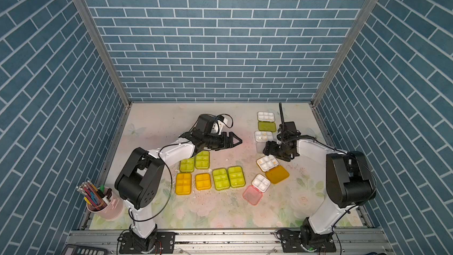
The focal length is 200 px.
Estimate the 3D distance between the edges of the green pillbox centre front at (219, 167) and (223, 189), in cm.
10.3
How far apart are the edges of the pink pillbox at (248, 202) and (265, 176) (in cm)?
14.0
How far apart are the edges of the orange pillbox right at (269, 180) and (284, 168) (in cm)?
9.5
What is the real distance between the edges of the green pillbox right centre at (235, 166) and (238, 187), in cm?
9.8
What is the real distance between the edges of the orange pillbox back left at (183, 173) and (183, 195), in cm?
9.5
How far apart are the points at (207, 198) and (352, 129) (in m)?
0.764
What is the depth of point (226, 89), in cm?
119.7
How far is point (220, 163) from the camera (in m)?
0.972
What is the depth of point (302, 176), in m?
0.935
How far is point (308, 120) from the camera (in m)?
1.170
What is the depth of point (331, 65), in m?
1.061
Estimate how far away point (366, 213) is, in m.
0.869
